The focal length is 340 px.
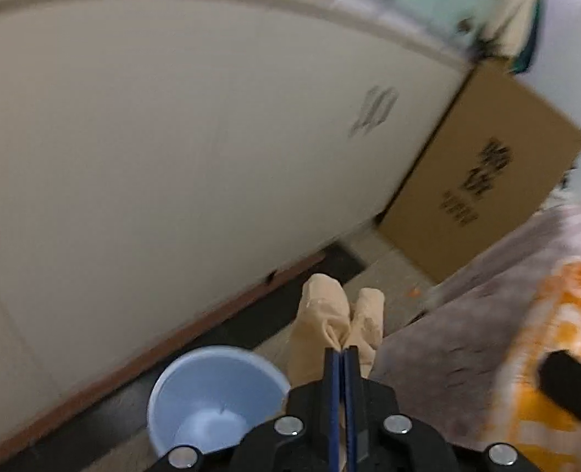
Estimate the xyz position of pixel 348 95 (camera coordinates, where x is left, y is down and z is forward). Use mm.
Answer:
(-105, -275, 612)

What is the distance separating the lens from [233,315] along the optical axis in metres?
0.904

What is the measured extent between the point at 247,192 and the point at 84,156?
0.331 m

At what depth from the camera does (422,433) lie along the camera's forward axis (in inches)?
2.52

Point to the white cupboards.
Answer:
(142, 153)

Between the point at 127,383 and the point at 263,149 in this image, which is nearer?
the point at 263,149

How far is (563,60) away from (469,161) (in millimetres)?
927

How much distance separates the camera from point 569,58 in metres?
1.045

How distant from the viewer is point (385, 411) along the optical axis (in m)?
0.080

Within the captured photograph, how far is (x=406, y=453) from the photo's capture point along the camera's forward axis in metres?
0.061

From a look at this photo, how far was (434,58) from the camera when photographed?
710mm

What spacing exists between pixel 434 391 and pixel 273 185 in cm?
47.4

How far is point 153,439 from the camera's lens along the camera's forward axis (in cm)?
39.2

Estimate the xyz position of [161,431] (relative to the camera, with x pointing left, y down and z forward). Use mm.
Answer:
(229, 317, 470)

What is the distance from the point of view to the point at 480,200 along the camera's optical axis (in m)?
1.034

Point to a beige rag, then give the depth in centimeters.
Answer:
(334,312), 13.9 centimeters

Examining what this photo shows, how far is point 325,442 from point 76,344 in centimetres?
60.1

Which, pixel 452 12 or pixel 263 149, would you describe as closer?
pixel 263 149

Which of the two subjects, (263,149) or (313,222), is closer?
(263,149)

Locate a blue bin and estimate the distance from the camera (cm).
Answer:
[216,410], 67.0 cm
